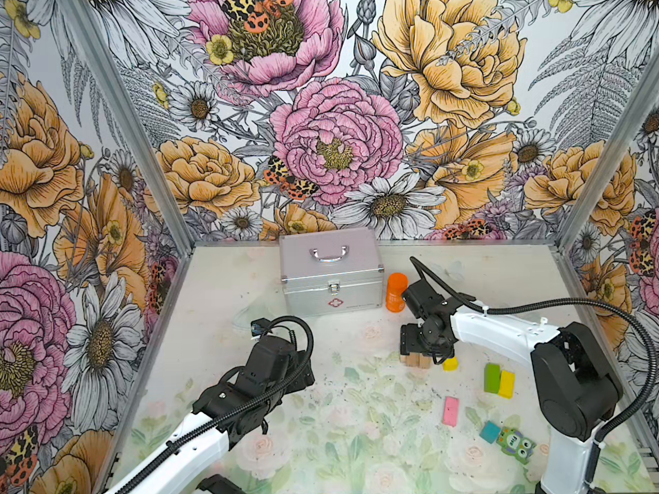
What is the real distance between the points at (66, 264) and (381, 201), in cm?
77.1
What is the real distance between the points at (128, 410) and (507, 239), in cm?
117.0
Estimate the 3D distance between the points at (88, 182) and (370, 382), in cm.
74.9
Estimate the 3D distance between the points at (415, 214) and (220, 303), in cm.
62.2
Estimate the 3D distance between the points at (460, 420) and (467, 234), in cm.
61.0
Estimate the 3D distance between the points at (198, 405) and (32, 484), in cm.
40.3
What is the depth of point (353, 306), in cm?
106.0
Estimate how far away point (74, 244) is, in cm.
78.8
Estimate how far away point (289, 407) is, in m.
0.908
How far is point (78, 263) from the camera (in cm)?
79.9
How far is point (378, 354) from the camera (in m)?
0.995
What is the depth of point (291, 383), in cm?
73.2
